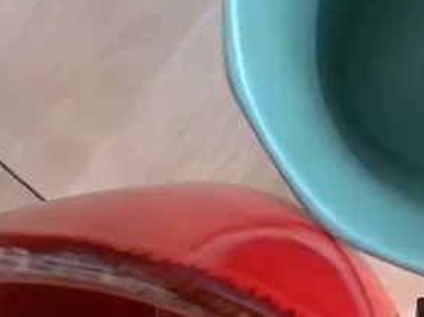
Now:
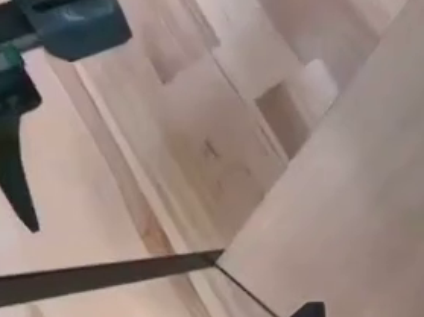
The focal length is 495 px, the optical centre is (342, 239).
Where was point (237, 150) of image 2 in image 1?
out of view
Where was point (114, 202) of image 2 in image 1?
out of view
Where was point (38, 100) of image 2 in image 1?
out of view
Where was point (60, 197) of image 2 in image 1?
out of view
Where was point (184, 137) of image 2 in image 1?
out of view
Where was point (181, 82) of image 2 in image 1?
out of view
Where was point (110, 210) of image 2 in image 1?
out of view
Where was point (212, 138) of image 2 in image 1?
out of view
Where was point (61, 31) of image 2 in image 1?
moved
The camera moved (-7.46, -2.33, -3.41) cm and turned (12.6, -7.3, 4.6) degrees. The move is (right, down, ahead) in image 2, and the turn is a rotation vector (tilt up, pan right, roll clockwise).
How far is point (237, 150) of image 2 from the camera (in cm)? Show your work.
Match in image 1: out of view, so can't triangulate
Depth by eye ≈ 28.5 cm
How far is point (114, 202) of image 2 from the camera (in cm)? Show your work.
Match in image 1: out of view, so can't triangulate
Depth by eye ≈ 30.2 cm
